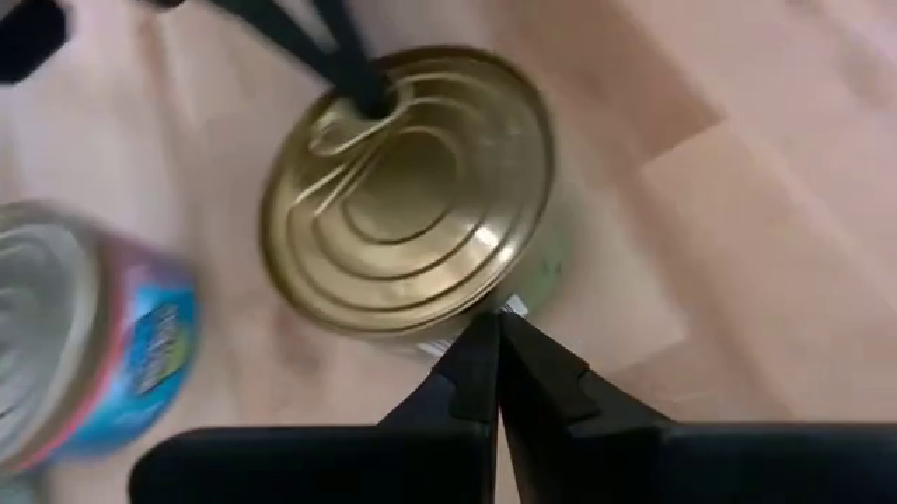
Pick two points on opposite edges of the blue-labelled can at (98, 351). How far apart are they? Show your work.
Actual span ≈ 7.3 cm
Edge pixels: (98, 227), (98, 454)
Span in the image = 454 - 227 = 227 px
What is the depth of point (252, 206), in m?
0.18
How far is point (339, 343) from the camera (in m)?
0.15
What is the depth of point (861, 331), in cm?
11.2
